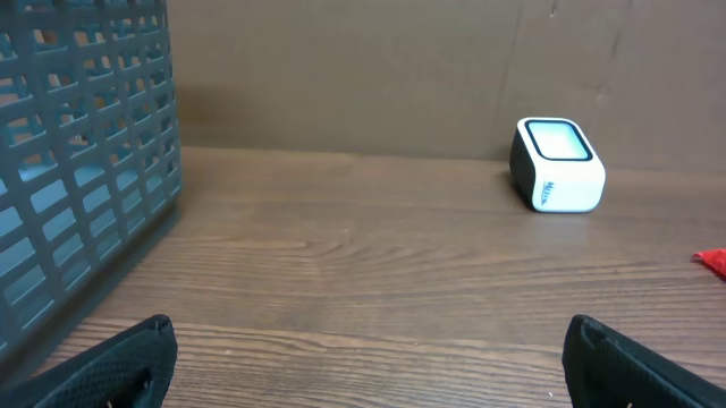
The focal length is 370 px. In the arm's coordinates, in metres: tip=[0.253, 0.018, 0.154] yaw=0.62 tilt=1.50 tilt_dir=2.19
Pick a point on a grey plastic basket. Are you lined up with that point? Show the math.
Grey plastic basket: pixel (68, 170)
Going straight down, the gripper lands: below the image
Gap right in the image ≈ -0.207 m
Gap up in the image ≈ 0.168 m
Image right, in the arm's axes = (cos(yaw), sin(yaw)) = (cos(0.62), sin(0.62)) = (0.814, 0.581)
Image up, in the arm's axes = (-sin(yaw), cos(yaw)) = (-0.581, 0.814)
Move = gap right * image right + gap up * image up = -0.207 * (0.814, 0.581) + 0.168 * (-0.581, 0.814) = (-0.266, 0.016) m
Target = tip + move = (0.253, 0.018) + (-0.266, 0.016) = (-0.013, 0.034) m
Distance to move = sqrt((-0.266)^2 + 0.016^2) = 0.266 m
Lined up (within 0.02 m)? 0.266 >= 0.02, so no
